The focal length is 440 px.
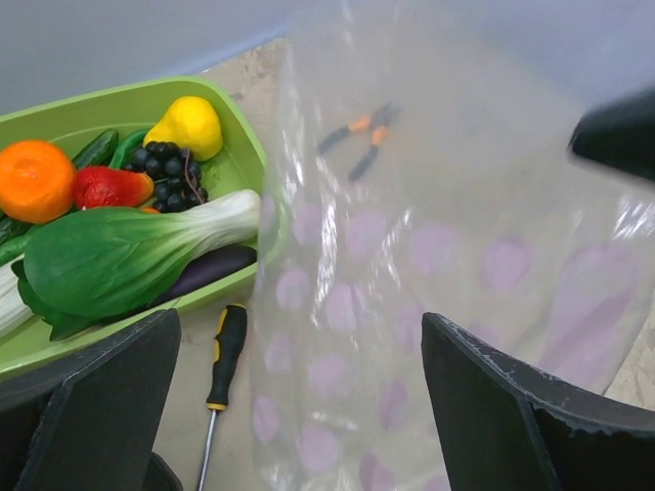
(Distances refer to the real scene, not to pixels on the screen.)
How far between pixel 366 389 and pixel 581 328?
255mm

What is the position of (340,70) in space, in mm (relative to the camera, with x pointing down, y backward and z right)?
(-261, -658, 19)

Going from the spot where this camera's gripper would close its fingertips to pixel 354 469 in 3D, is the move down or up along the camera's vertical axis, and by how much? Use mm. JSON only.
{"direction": "down", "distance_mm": 182}

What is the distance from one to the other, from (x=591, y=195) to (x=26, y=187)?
2.169 ft

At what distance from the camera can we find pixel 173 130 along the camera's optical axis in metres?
0.488

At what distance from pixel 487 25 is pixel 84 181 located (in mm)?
707

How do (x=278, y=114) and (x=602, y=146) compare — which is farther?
(x=278, y=114)

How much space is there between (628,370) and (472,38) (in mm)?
539

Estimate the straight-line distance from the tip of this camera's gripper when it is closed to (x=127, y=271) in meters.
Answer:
0.261

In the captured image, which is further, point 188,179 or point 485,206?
point 485,206

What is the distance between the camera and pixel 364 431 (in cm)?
42.2

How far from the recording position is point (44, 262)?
1.033 ft

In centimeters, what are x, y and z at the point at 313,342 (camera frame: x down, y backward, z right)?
(10.1, -45.9, -1.4)

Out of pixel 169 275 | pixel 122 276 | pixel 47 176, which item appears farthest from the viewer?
pixel 47 176

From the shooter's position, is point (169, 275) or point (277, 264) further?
point (277, 264)

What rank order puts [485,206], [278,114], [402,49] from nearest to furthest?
[485,206]
[278,114]
[402,49]

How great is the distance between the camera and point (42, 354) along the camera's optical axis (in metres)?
0.351

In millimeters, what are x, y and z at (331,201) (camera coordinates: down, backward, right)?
(-54, -543, 4)

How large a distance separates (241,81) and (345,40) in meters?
0.185

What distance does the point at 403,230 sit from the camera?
20.94 inches

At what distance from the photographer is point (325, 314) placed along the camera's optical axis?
1.556 ft

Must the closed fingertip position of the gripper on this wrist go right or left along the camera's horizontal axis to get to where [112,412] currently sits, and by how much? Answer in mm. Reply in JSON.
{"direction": "left", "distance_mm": 39}

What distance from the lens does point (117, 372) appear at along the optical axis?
0.100 m

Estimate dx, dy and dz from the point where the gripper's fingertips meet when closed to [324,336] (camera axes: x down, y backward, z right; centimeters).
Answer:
(7.0, -31.5, 0.7)

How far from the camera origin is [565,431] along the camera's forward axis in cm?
6.3

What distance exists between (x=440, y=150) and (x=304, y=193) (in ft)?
0.656

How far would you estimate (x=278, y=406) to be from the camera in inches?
16.77
